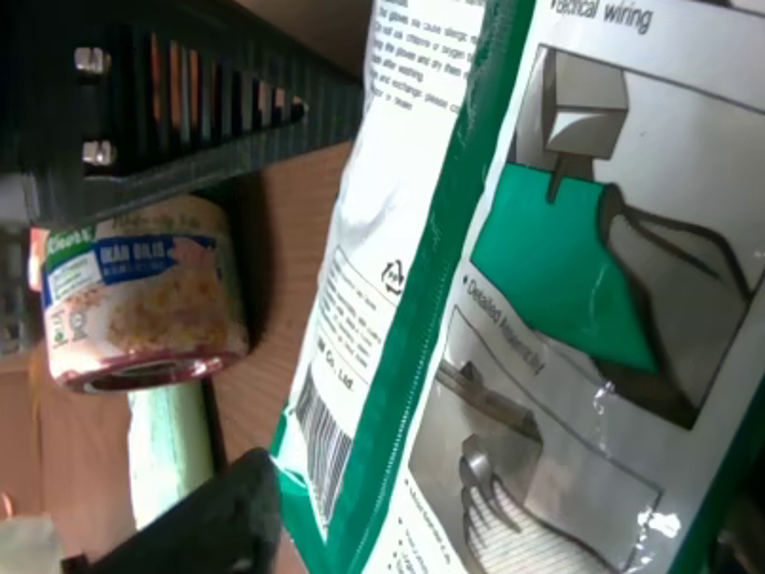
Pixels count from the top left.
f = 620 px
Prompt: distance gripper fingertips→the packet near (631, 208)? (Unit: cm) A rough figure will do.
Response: 5 cm.

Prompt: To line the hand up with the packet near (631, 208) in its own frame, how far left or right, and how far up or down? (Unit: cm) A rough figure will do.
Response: Right 2 cm; up 4 cm.

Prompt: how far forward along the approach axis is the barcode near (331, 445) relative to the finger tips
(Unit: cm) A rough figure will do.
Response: 5 cm.

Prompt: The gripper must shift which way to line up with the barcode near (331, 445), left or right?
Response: Left.

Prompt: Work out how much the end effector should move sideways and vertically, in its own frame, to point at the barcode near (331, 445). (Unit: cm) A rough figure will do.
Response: Left 4 cm; down 3 cm.

